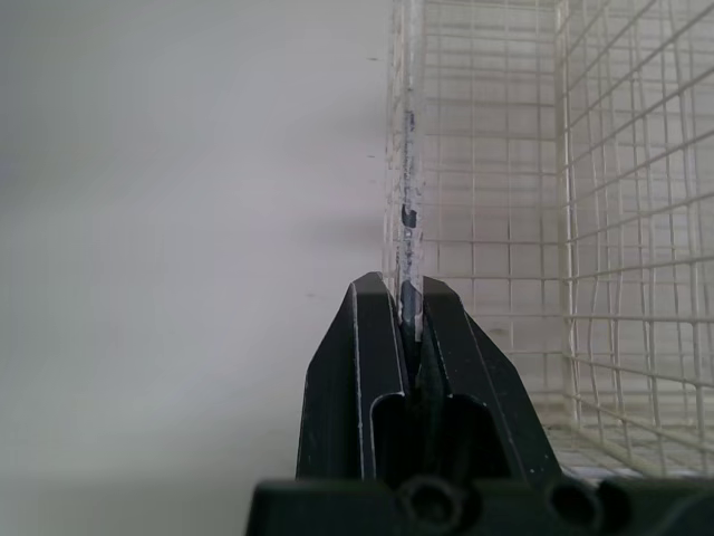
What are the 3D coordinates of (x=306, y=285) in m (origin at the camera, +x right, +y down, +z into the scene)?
(-0.019, 0.008, 0.171)

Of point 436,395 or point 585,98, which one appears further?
point 585,98

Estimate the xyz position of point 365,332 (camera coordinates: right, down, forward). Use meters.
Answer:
(0.002, 0.011, 0.069)

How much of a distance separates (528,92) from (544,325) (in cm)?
9.9

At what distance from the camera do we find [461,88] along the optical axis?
7.20 inches

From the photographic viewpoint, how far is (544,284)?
0.18m

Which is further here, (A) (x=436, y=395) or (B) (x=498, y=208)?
(B) (x=498, y=208)

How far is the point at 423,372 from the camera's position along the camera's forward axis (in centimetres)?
6.9

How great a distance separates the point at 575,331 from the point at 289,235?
123 millimetres

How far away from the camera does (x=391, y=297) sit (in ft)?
0.25

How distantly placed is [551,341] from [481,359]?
12.4 cm

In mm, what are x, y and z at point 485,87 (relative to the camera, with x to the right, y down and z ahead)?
(57, -76, 182)

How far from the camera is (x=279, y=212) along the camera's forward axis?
0.18 m

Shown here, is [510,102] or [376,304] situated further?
[510,102]

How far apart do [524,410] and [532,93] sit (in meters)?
0.16

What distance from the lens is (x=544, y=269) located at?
176 mm

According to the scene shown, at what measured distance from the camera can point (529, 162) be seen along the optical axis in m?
0.18

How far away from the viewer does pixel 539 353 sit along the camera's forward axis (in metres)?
0.17

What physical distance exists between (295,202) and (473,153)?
3.05 inches

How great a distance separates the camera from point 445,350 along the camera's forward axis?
0.07 meters
